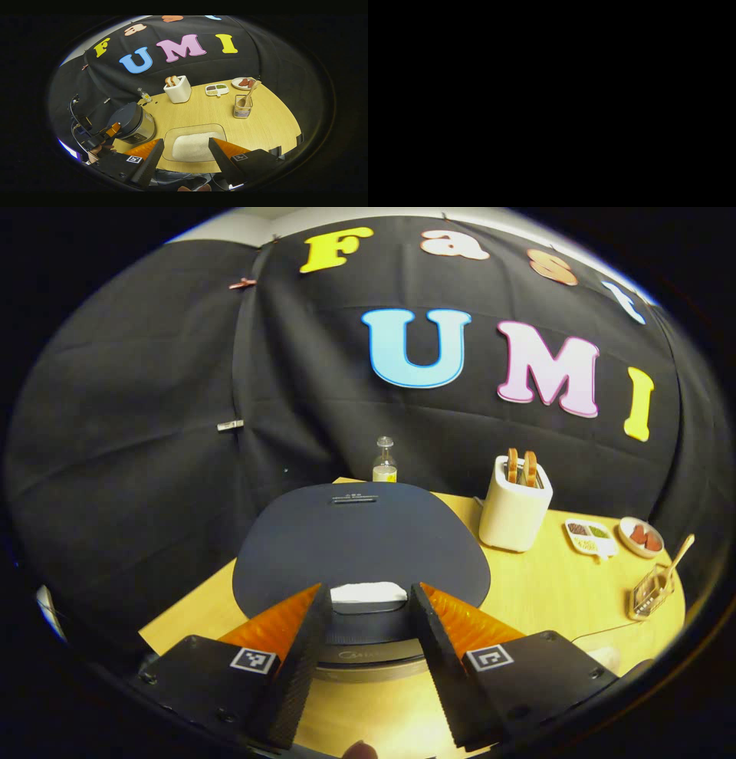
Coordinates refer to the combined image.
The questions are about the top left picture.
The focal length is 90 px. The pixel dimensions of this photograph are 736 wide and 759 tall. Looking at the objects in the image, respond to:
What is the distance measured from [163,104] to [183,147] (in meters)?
0.438

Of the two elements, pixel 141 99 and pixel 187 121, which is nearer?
pixel 187 121

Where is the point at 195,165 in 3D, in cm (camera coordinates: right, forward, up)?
(4.5, 27.0, -24.4)

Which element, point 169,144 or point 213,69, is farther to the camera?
point 213,69

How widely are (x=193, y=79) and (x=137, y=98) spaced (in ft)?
2.447

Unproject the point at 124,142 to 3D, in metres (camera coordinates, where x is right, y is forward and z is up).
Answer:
(-0.444, 0.482, -0.277)

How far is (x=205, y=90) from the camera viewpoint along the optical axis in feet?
2.000

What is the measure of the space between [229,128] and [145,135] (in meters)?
0.393

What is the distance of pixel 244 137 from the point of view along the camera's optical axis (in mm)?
275

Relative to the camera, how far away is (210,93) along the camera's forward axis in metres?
0.570

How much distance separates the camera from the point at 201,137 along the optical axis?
0.350 metres

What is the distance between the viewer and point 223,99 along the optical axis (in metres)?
0.490

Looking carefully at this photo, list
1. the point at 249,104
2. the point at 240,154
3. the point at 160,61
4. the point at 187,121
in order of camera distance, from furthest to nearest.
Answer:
the point at 160,61 → the point at 187,121 → the point at 249,104 → the point at 240,154

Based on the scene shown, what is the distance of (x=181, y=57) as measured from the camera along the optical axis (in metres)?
0.597

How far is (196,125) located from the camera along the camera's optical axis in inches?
17.00

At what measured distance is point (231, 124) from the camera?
0.352m

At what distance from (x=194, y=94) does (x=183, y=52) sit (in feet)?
1.379
